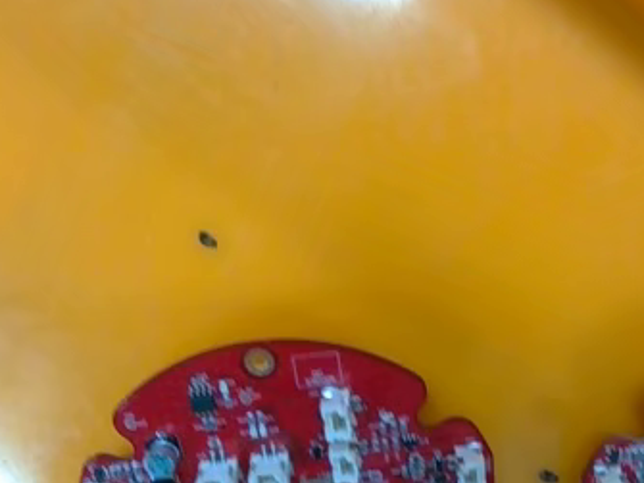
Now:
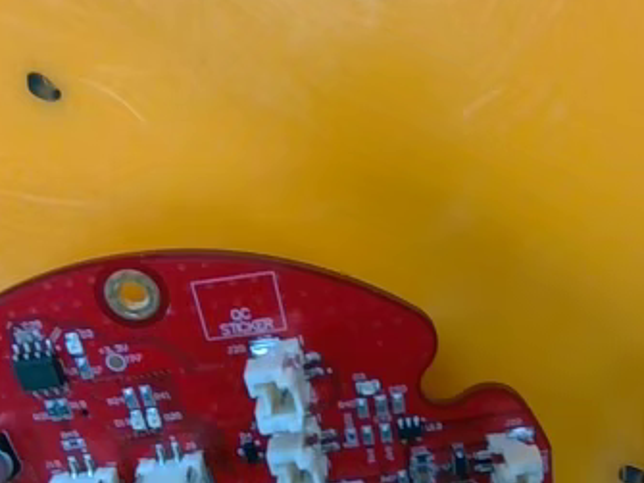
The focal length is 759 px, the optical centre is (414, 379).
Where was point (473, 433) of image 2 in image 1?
[446, 445]
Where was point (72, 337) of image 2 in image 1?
[222, 383]
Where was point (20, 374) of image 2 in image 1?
[191, 403]
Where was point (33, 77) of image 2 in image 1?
[202, 234]
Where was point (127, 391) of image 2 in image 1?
[250, 415]
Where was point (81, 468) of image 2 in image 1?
[217, 458]
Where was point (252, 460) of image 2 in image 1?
[317, 457]
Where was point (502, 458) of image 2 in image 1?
[462, 460]
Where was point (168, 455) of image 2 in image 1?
[268, 452]
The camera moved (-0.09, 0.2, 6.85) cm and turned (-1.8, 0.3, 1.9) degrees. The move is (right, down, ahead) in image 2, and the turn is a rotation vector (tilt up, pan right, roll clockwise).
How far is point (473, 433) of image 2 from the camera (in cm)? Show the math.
In image 1: (446, 445)
Lens distortion: small
Without the rotation = (446, 445) rotated by (1.8, -0.3, -1.9) degrees = (444, 420)
Parallax in x = 444 − 473 = -29 px
Pixels from centre = 444 − 414 = 30 px
Depth = (focal length × move right − pixels from centre × move ahead) ÷ parallax = (759 × (-0.09) − 30 × 6.85) ÷ (-29) = (-68.31 − 205.5) ÷ (-29) = -273.81 ÷ (-29) = 9.4 cm
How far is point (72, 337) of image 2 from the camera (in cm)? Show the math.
In image 1: (222, 383)
Lens distortion: small
Without the rotation = (222, 383) rotated by (1.8, -0.3, -1.9) degrees = (218, 366)
Parallax in x = 218 − 72 = 146 px
Pixels from centre = 218 − 414 = -196 px
Depth = (focal length × move right − pixels from centre × move ahead) ÷ parallax = (759 × (-0.09) − (-196) × 6.85) ÷ 146 = (-68.31 − (-1342.6)) ÷ 146 = 1274.29 ÷ 146 = 8.7 cm
